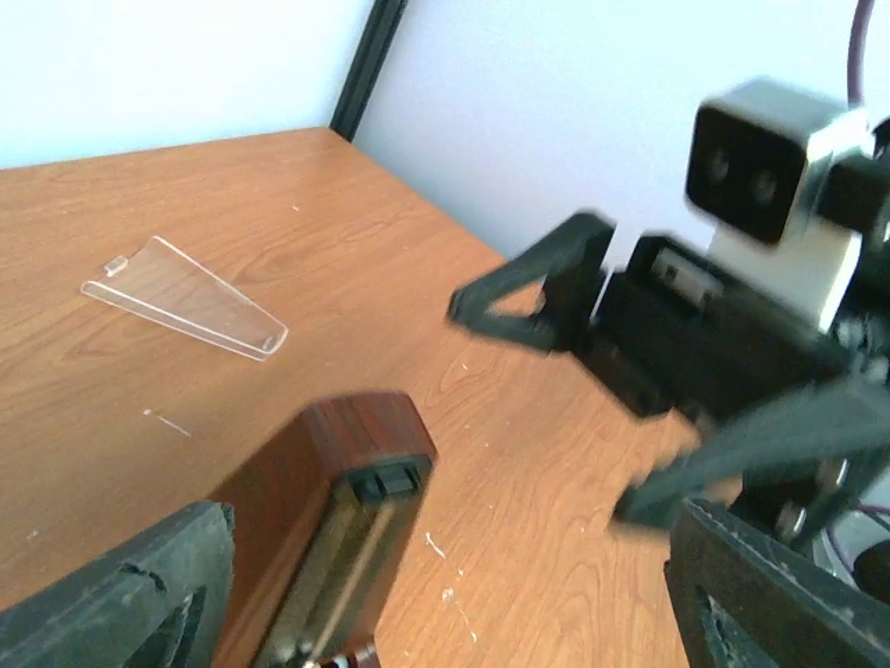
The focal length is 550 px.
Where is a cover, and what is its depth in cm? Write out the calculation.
Position in the image: (184, 295)
Edge pixels: (114, 263), (288, 331)
Size in pixels = √((288 − 114)² + (331 − 263)²) = 187 px
Physical size ≈ 14.0 cm
Distance from the camera = focal length × physical size ÷ size in pixels = 550 × 14.0 ÷ 187 = 41.2 cm
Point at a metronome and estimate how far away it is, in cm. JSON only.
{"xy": [317, 522], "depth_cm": 15.5}
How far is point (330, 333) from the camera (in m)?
0.48
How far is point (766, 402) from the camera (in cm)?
18.2
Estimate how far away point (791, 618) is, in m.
0.06
